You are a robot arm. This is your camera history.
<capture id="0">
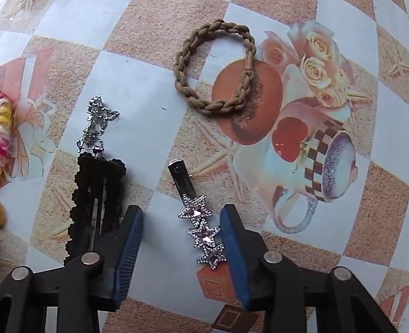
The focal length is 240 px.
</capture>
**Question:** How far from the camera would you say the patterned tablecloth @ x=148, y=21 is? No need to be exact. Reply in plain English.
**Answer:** Roughly 0.13 m.

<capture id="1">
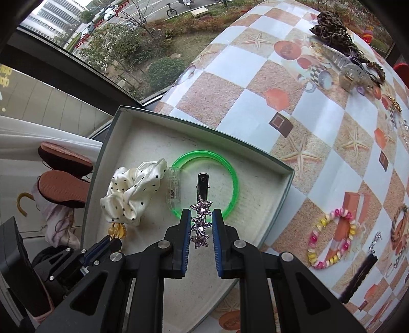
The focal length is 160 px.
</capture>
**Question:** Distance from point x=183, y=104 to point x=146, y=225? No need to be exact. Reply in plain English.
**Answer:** About 0.16 m, straight-line.

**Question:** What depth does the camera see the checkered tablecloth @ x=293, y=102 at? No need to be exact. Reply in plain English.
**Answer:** 0.15 m.

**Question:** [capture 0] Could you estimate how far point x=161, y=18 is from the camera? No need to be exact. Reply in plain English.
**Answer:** 0.13 m or so.

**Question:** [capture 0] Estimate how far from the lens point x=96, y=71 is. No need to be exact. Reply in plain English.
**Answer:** The camera is 0.13 m from point x=96, y=71.

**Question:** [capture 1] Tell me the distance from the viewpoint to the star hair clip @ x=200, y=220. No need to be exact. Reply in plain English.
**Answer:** Roughly 0.12 m.

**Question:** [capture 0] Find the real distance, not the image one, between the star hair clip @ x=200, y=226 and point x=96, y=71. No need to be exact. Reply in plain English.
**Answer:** ~0.11 m

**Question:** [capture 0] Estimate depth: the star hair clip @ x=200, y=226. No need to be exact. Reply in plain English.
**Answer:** Maybe 0.13 m.

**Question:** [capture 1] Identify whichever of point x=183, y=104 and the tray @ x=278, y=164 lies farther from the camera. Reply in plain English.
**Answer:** Point x=183, y=104 lies farther out.

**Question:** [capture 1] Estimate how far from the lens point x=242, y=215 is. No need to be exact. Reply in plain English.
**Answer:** 0.15 m or so.

